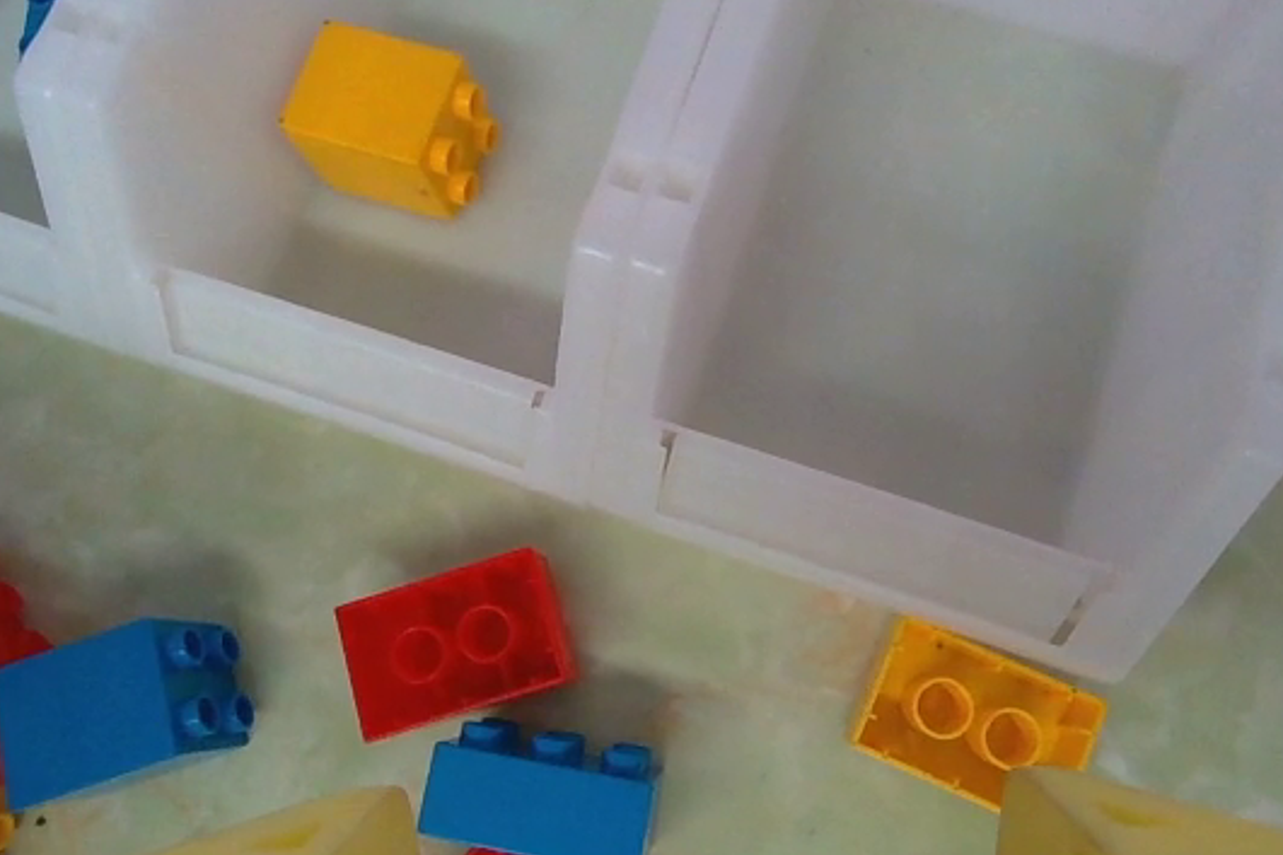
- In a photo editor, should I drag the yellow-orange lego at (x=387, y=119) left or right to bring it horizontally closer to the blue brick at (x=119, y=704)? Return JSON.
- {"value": "left"}
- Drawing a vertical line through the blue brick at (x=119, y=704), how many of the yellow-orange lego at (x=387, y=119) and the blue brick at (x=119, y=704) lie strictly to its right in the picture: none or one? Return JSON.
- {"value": "one"}
